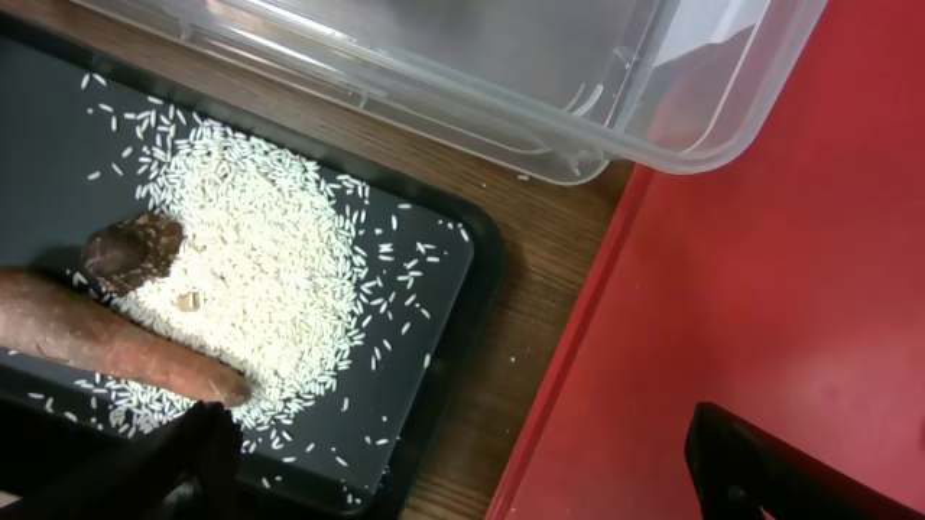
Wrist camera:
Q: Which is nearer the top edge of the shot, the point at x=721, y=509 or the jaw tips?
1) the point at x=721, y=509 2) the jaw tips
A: 2
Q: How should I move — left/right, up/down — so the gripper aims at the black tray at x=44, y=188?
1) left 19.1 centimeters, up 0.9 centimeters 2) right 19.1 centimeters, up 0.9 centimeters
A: 1
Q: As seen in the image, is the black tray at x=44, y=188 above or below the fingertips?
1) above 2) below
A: 1
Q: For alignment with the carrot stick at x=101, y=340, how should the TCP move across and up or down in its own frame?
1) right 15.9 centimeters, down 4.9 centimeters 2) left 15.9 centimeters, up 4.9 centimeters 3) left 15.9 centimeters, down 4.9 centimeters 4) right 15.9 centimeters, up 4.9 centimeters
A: 3
